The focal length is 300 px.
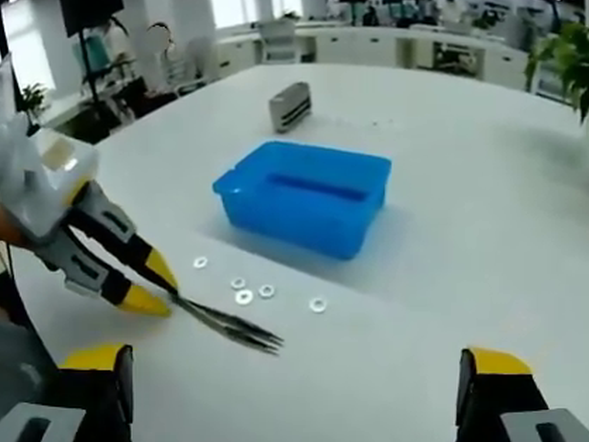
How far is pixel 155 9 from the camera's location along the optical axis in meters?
3.04

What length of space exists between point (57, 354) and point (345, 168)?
1.274ft

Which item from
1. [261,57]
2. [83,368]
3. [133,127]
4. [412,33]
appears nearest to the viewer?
[83,368]

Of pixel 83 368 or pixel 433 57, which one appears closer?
pixel 83 368

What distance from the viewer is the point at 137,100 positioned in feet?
7.09

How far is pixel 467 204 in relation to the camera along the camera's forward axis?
32.0cm

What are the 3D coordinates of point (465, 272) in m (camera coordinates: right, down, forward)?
(0.163, 0.051, 0.248)

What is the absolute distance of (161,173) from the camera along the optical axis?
467mm

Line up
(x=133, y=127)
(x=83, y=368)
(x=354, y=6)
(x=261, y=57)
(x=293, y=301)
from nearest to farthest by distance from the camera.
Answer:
(x=83, y=368), (x=293, y=301), (x=133, y=127), (x=261, y=57), (x=354, y=6)

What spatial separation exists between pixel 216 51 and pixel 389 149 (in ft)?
11.61

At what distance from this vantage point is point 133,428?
0.16 meters

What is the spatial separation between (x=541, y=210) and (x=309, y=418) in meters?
0.37

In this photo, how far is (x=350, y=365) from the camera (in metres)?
0.20

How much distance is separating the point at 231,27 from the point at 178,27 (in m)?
1.84

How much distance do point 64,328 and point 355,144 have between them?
0.48 metres

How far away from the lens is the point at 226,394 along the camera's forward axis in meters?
0.19

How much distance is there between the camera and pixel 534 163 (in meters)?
0.38

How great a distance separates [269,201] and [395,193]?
165 millimetres

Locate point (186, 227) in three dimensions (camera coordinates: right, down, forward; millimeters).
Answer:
(-131, 9, 347)

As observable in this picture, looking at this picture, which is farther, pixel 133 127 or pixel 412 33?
pixel 412 33

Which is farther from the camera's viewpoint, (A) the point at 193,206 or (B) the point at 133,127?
(B) the point at 133,127

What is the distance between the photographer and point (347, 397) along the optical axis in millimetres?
181

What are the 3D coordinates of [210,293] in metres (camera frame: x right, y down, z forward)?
(-0.078, 0.069, 0.266)
